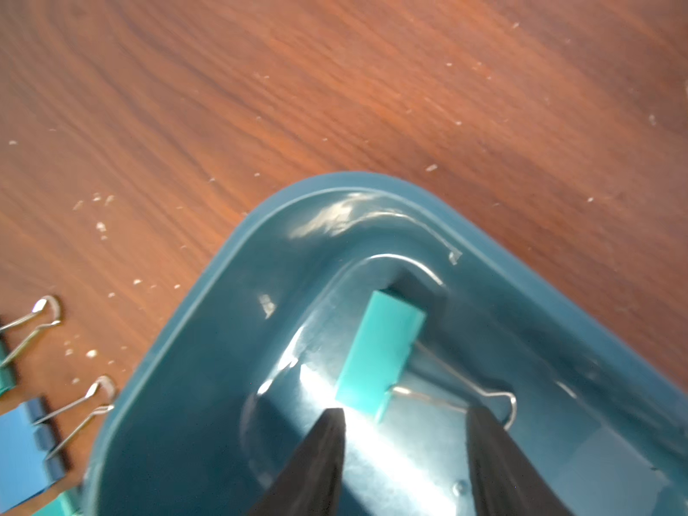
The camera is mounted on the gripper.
- What translation of the gripper, in its own frame, lands the fingertips on the teal binder clip at (66, 499) in inches?
= left 7.8; down 4.3; forward 1.3
